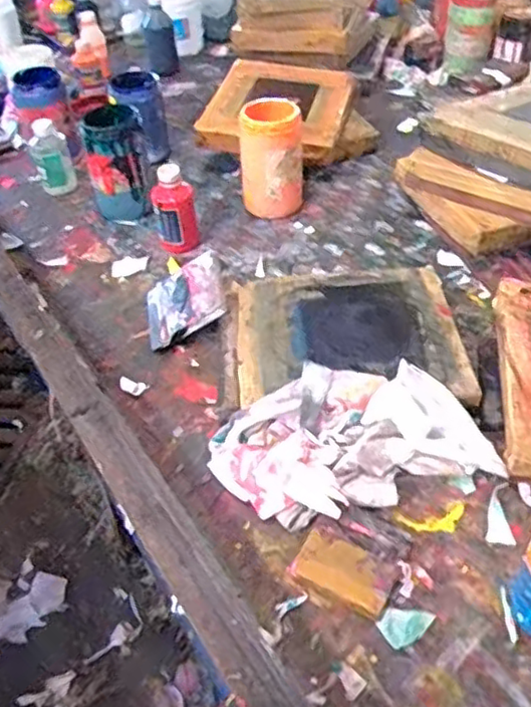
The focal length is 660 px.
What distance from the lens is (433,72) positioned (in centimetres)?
142.5

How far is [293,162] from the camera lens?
3.375 ft

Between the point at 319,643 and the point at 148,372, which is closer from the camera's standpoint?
the point at 319,643

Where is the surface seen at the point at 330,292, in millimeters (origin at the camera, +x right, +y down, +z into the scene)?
(86, -81, 874)

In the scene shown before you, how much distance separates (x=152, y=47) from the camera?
62.25 inches

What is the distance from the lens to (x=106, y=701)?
1478 millimetres

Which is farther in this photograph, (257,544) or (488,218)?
(488,218)

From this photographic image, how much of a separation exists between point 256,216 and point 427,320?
0.38 meters

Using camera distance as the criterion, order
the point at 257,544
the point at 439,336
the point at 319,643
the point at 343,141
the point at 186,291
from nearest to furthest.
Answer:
the point at 319,643 < the point at 257,544 < the point at 439,336 < the point at 186,291 < the point at 343,141

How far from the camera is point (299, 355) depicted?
0.78m

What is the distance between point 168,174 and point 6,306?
32.1 centimetres

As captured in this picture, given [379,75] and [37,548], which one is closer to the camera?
[379,75]

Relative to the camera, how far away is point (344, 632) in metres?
0.60

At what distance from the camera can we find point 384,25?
1.53 m

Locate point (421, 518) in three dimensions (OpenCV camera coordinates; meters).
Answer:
(0.153, 0.160, 0.673)

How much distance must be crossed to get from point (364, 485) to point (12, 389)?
1631mm

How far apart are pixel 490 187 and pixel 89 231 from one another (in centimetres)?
62.9

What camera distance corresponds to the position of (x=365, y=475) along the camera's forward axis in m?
0.70

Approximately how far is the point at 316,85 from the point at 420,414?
2.647 feet

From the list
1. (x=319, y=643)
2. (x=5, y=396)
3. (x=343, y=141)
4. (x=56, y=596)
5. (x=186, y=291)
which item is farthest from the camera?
(x=5, y=396)

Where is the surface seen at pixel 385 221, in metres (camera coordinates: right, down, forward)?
(0.193, -0.212, 1.051)

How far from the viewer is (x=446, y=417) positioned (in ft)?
2.36

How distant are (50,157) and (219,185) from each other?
31.0 centimetres
